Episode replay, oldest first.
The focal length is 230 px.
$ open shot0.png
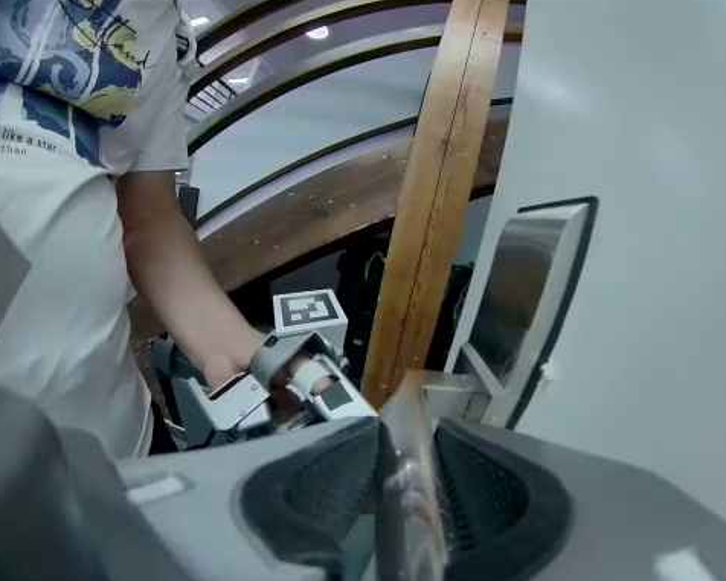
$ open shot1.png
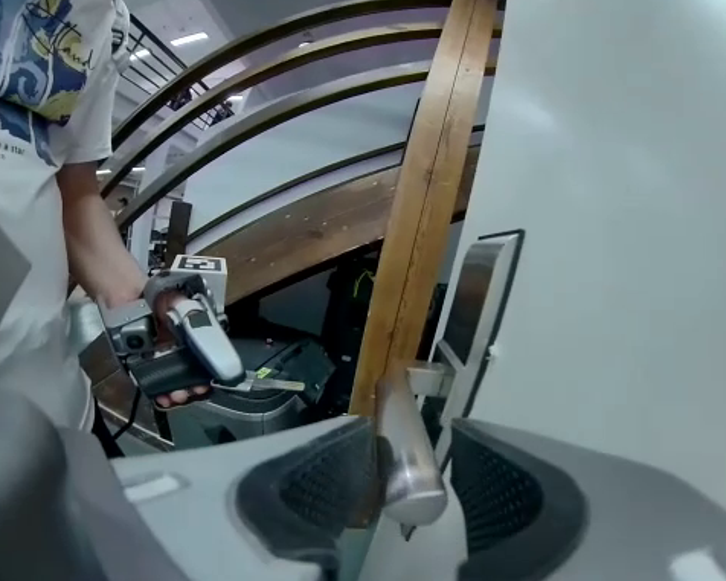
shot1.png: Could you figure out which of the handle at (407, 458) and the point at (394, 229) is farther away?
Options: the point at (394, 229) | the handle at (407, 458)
the point at (394, 229)
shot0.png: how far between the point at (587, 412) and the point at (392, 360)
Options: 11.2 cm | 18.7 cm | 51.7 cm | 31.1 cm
51.7 cm
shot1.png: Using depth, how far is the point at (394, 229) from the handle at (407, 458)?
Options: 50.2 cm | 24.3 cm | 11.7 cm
50.2 cm
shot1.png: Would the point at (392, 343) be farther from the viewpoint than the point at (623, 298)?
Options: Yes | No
Yes
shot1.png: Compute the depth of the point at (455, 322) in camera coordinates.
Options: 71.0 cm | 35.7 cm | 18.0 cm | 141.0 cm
18.0 cm
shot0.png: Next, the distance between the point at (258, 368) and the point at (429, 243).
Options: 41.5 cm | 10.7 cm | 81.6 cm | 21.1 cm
41.5 cm
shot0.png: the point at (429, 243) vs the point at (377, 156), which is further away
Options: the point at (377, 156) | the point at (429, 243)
the point at (377, 156)
